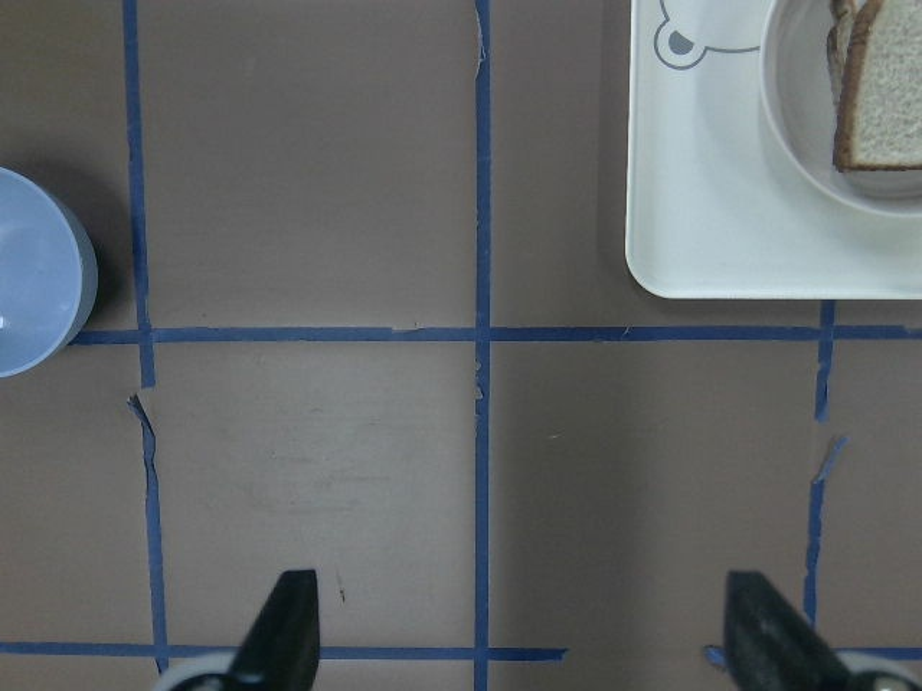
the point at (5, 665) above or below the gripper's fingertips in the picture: Below.
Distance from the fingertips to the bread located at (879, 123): 412 millimeters.
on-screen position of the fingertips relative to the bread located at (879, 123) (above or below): Below.
